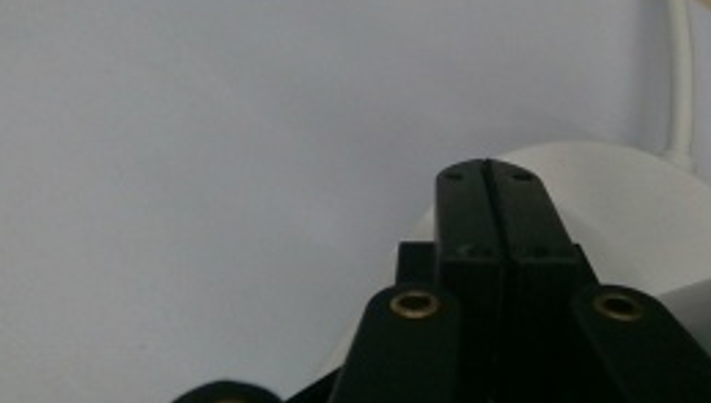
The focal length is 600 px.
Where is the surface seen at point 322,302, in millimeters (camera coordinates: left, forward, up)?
(7, 151, -25)

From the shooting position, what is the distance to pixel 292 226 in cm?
15.7

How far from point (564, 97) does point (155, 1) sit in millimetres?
124

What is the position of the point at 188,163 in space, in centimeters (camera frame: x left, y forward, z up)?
(4.3, 15.9, 1.0)

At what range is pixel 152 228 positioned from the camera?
0.153 m

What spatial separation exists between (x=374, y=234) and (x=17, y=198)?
0.284 feet

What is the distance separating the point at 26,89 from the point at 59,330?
2.50 inches

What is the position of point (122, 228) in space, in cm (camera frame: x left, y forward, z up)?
(5.6, 15.3, -0.6)

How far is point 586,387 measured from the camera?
0.065 m

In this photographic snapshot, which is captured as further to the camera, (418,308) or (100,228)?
(100,228)

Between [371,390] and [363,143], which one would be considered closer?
[371,390]

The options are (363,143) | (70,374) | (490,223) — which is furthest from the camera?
(363,143)

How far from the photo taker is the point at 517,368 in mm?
77

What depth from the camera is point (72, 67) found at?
16.5 centimetres

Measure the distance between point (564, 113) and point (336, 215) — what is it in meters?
0.077

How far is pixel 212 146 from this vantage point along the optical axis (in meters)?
0.162

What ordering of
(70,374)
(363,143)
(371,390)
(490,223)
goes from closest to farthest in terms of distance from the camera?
1. (371,390)
2. (490,223)
3. (70,374)
4. (363,143)

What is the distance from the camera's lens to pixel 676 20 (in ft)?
0.577

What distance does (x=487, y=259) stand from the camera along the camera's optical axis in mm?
76

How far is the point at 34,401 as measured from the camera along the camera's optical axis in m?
0.140

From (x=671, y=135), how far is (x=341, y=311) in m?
0.105
